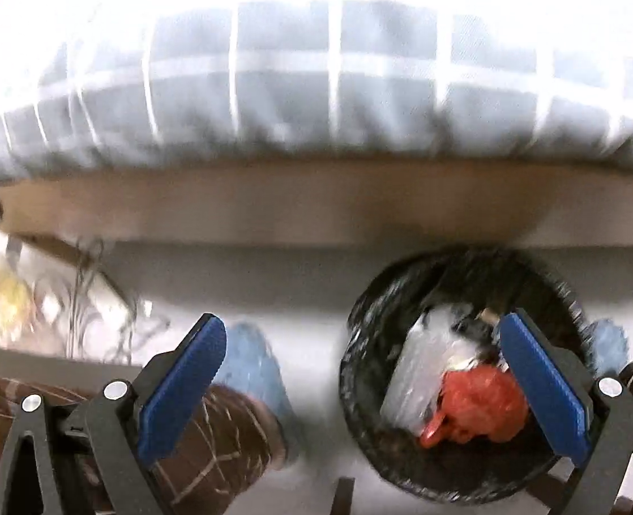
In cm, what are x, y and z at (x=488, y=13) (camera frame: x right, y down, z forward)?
(7.5, -10.9, 11.4)

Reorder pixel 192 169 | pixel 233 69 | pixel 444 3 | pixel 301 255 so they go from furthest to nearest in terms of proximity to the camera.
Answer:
pixel 301 255, pixel 192 169, pixel 233 69, pixel 444 3

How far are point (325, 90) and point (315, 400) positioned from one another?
0.533 meters

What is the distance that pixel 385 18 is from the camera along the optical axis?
0.123m

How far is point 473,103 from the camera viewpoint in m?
0.131

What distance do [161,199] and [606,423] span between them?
321 millimetres

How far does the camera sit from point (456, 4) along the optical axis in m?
0.116

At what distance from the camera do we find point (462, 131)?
141mm

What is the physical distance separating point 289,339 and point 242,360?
0.309ft

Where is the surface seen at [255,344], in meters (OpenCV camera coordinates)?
(-0.105, 0.147, 0.576)

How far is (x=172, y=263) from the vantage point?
682 mm

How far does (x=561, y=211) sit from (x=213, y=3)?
1.004 feet

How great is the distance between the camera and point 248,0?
129 mm

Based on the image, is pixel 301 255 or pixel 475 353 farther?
pixel 301 255

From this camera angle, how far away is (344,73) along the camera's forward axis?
137mm

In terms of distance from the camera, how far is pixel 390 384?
16.67 inches

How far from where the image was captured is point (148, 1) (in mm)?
138

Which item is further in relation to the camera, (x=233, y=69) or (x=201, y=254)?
(x=201, y=254)

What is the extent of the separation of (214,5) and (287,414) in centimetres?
57.9

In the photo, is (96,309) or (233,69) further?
(96,309)

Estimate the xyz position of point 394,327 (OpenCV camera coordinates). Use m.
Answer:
(0.088, 0.081, 0.386)

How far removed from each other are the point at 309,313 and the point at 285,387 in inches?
5.56

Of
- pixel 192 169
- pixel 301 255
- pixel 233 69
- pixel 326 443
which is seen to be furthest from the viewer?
pixel 301 255
